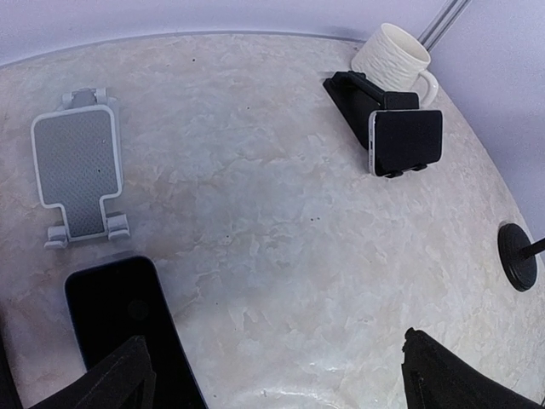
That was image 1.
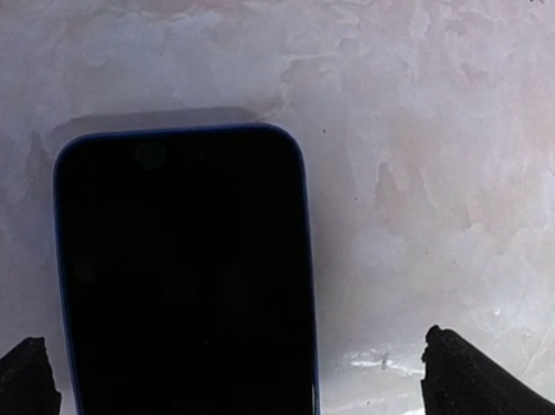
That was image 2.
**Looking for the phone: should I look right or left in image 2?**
left

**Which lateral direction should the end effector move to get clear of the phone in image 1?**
left

